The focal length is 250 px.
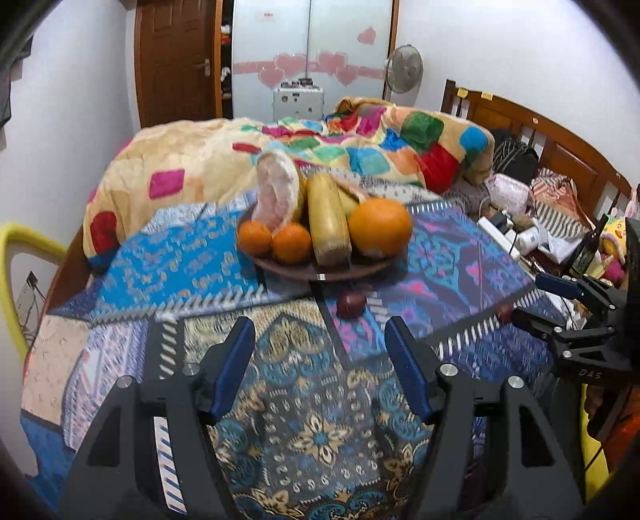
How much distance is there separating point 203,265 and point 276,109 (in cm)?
162.6

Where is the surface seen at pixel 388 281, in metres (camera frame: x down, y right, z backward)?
(0.022, 0.065, -0.230)

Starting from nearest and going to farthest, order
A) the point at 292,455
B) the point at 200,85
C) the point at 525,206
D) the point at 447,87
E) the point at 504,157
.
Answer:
1. the point at 292,455
2. the point at 525,206
3. the point at 504,157
4. the point at 447,87
5. the point at 200,85

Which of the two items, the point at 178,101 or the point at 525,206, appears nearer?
the point at 525,206

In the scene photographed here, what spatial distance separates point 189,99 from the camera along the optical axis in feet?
5.932

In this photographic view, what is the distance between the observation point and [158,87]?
159.3 centimetres

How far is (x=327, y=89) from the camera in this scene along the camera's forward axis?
1.732m

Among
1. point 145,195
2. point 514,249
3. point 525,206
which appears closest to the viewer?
point 145,195

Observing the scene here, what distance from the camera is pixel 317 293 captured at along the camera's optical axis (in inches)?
8.58

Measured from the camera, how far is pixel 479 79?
0.989 meters

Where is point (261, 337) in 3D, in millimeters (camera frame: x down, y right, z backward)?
(62, -46, -180)

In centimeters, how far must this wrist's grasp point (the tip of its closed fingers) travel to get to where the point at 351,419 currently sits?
7.1

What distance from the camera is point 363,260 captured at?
0.233 m

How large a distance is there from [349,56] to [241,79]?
36.60 inches

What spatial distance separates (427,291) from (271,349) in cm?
15.1

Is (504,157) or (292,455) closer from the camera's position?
(292,455)

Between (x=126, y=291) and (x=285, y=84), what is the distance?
182.2 centimetres

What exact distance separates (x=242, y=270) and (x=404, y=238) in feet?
0.517

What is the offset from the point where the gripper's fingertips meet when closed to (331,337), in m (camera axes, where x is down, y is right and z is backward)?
(0.027, 0.008, -0.052)

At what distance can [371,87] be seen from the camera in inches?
71.00

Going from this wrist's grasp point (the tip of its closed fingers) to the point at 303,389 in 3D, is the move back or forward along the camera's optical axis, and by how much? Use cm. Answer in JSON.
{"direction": "forward", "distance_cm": 1.9}

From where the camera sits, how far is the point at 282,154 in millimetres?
247

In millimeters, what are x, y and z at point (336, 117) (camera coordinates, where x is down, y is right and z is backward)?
(-691, 77, -1069)

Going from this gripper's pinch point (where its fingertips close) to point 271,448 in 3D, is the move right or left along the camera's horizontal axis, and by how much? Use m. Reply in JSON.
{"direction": "left", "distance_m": 0.030}

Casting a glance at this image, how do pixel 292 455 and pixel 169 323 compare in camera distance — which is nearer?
pixel 292 455

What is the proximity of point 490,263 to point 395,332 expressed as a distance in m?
0.240

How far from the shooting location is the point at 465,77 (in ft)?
3.576
